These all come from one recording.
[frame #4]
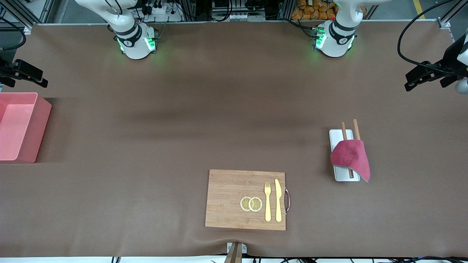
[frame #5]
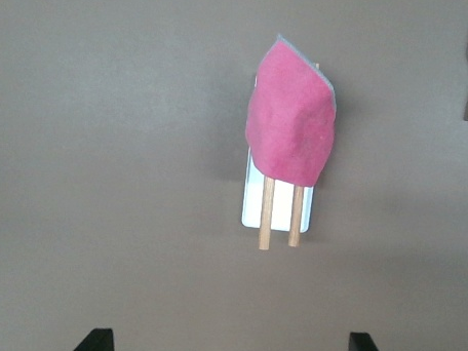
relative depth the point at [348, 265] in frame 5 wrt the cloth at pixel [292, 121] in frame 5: 0.15 meters
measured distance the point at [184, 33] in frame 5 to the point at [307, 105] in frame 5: 0.26 meters
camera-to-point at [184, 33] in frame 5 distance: 0.62 meters
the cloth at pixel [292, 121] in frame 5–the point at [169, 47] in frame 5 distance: 0.26 meters
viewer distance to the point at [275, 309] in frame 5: 0.64 meters
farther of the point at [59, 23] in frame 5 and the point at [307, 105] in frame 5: the point at [59, 23] in frame 5
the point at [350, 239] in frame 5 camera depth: 0.62 meters
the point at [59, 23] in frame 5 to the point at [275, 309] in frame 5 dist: 0.56 meters
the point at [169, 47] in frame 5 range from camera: 0.62 meters
